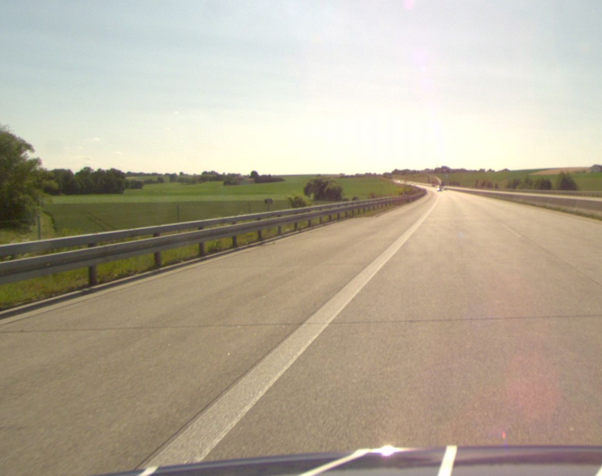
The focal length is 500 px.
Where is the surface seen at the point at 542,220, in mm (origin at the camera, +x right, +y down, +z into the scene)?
(11008, -698, 21013)

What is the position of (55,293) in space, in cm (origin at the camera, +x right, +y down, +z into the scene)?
(-391, 89, 1030)

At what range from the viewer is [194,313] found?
806cm

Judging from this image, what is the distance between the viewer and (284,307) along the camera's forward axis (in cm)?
796

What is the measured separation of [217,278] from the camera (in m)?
11.2

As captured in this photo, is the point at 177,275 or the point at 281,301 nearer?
the point at 281,301

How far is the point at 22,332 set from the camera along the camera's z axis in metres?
7.98

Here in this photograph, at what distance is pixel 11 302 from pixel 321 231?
13.3 m

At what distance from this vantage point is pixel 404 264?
11145mm

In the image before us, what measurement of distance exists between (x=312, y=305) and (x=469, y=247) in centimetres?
683

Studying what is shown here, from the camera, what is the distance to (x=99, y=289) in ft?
35.2

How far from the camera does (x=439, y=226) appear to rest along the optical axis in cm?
2117

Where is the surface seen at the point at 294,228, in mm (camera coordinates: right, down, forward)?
(-34, -445, 23508)

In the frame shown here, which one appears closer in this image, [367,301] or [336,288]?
[367,301]

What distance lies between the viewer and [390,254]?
13.0 m

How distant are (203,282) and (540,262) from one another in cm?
686

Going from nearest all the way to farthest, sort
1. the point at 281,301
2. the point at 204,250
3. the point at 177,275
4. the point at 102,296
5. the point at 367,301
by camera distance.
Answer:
the point at 367,301
the point at 281,301
the point at 102,296
the point at 177,275
the point at 204,250

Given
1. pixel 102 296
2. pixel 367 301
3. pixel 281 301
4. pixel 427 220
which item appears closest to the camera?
pixel 367 301

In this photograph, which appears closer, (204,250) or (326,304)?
(326,304)

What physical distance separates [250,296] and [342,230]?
1308 centimetres

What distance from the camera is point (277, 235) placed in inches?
784

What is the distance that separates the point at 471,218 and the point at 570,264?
15881mm

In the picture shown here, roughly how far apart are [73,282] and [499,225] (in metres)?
14.5
